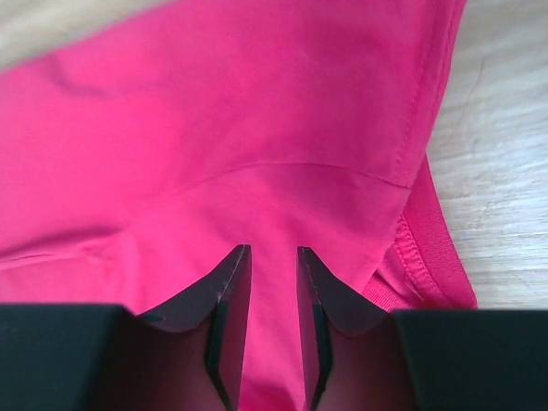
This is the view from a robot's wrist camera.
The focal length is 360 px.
| true distance the spot at 153,13 to the spot at 161,246 | 137 mm |
| the pink cloth seen at 212,126 vs the spot at 66,268 farther | The spot at 66,268 |
| spatial distance the ribbed collar seen at 424,256 to the spot at 86,169 | 214 mm |
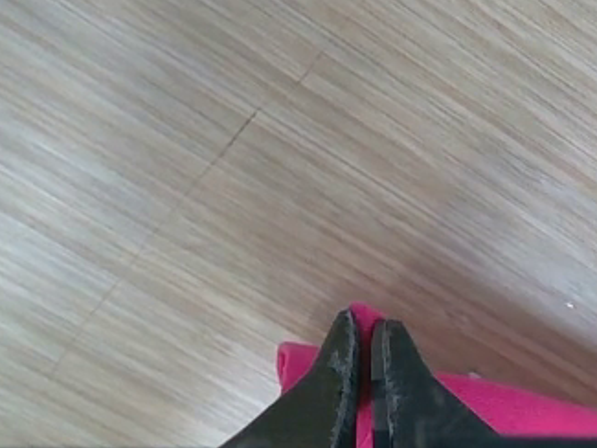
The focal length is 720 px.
| true distance the pink cloth seen at 529,414 to the spot at 329,65 | 120 mm |
| spatial distance the spot at 386,158 to the spot at 272,234 | 40 mm |
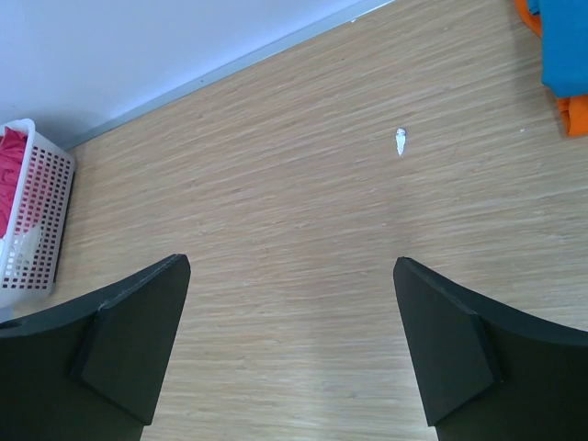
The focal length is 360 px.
| true distance the spot at 154,62 to the teal-blue shirt seen at 565,47 | 534 mm |
| spatial distance the spot at 276,400 to the spot at 288,255 | 166 mm |
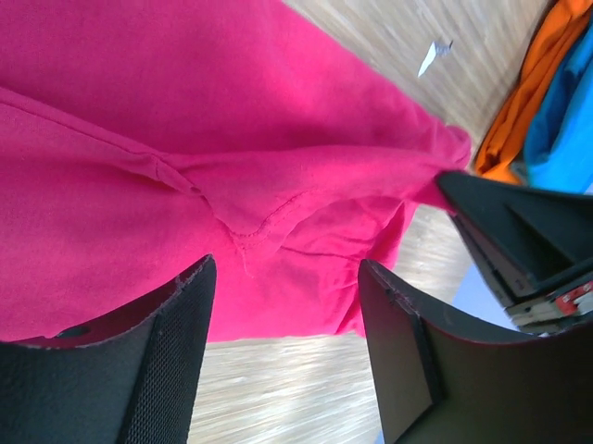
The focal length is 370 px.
| true distance the spot at 271,33 to the small red-and-white strip seen at 570,300 | 178 mm |
| spatial distance the spot at 353,58 to the spot at 548,318 | 167 mm |
